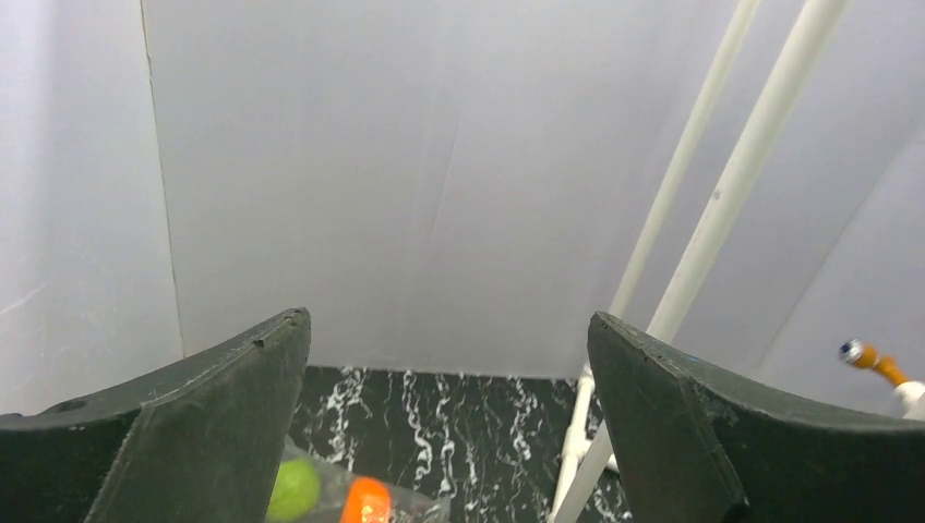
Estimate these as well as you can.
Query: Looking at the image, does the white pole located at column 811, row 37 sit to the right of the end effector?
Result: yes
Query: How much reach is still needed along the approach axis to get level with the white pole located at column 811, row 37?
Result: ~9.1 inches
